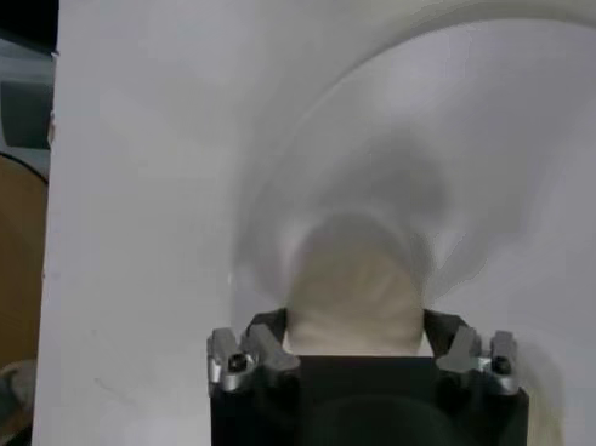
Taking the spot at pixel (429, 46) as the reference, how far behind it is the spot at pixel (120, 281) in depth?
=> approx. 56 millimeters
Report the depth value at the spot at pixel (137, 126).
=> approx. 257 millimeters
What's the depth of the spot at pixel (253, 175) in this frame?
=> approx. 250 millimeters
